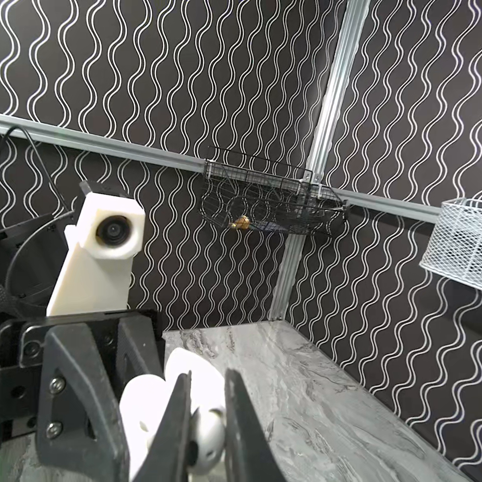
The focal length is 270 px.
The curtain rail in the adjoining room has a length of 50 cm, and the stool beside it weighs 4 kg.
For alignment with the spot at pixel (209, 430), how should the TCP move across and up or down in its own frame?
Right by 2 mm and down by 10 mm.
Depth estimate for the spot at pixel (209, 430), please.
Roughly 92 mm.
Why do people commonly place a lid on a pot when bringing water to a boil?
A lid traps heat and steam, which helps the water boil sooner.
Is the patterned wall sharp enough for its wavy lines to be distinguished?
Yes, the wavy lines on the wall can be clearly distinguished.
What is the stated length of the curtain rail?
The curtain rail is stated to be 50 cm long.
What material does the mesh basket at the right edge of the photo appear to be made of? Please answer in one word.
Metal
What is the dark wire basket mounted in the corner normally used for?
It is normally used for holding or storing small items.
